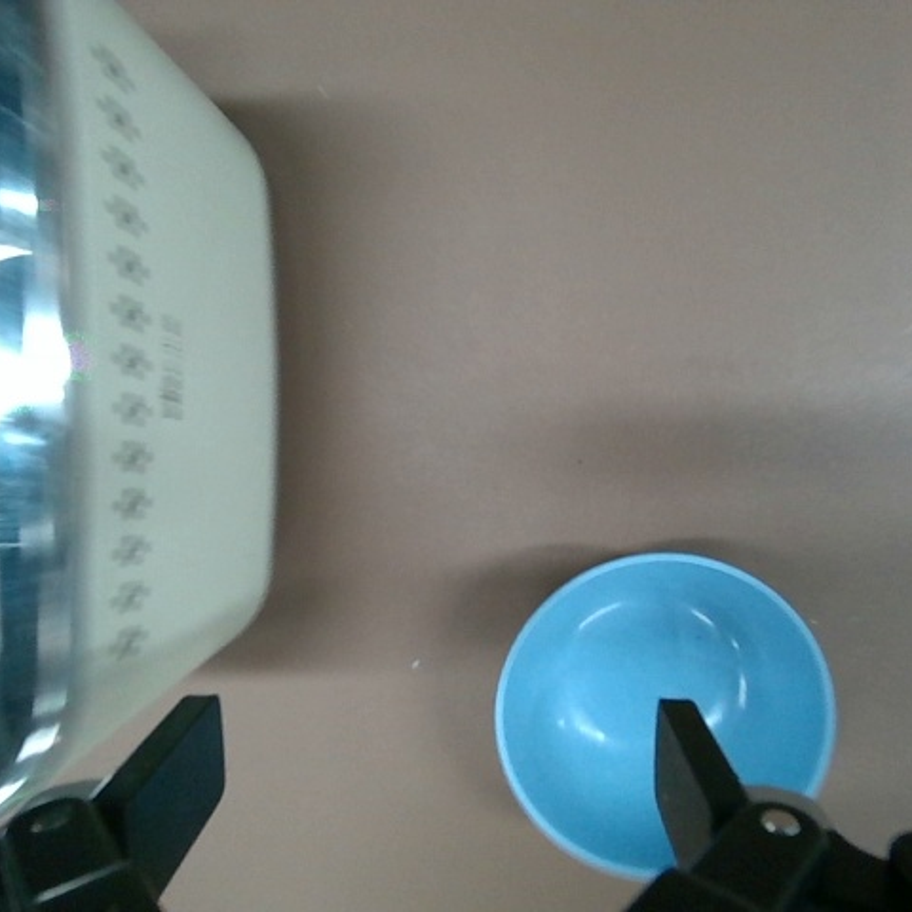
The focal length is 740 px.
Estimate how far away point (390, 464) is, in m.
0.336
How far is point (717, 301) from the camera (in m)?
0.328
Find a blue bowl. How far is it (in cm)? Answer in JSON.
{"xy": [645, 627], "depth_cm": 32.4}
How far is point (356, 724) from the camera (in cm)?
34.4
